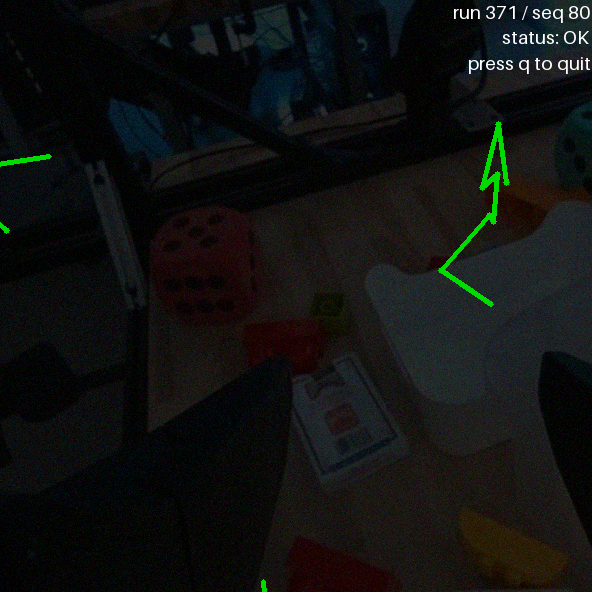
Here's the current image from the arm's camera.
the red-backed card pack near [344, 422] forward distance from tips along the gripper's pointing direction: 24 cm
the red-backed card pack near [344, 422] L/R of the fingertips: left
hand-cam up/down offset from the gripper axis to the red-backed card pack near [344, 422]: 17 cm down
